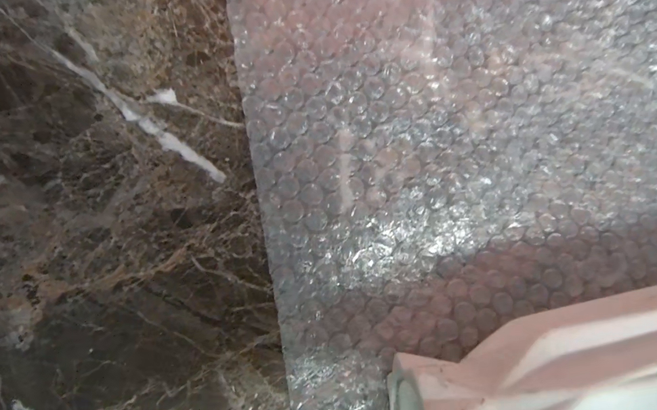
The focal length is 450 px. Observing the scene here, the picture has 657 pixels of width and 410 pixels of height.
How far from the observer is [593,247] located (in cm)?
21.8

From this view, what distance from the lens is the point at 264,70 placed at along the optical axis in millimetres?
217

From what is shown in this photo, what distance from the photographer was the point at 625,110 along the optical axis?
0.777 ft

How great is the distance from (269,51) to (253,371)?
134mm

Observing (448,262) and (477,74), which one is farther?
(477,74)

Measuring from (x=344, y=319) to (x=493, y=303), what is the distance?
0.235ft

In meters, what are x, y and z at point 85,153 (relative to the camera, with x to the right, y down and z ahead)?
(-0.097, -0.019, 0.201)

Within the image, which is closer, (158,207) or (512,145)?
(158,207)

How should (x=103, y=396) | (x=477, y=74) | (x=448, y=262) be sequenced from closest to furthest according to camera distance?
(x=103, y=396)
(x=448, y=262)
(x=477, y=74)

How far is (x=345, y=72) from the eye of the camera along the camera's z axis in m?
0.221

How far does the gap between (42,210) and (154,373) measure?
7.4 cm

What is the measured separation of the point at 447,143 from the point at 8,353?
19.7 centimetres

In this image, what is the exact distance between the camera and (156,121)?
0.679 ft

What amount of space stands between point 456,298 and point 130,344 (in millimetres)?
139

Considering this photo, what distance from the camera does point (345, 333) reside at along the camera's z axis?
196 mm

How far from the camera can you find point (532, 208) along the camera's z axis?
218 mm

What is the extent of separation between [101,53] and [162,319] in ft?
0.356

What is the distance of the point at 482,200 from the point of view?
8.51 inches

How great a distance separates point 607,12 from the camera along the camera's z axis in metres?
0.247

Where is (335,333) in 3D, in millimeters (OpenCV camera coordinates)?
(4, 53, 196)

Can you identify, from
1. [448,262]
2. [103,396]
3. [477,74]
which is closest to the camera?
[103,396]

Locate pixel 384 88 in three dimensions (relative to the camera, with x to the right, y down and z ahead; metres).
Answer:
(0.028, -0.052, 0.222)

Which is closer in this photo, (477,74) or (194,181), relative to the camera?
(194,181)
